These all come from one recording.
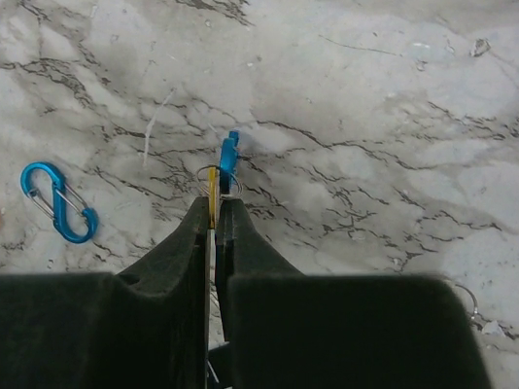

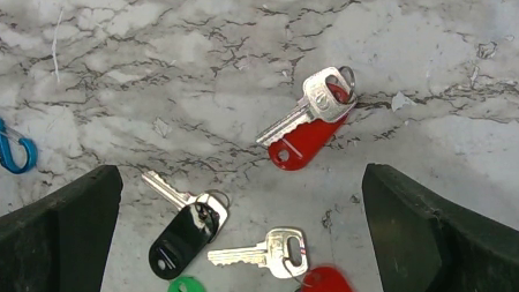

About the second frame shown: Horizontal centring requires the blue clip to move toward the right.
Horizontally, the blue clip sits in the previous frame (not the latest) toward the left.
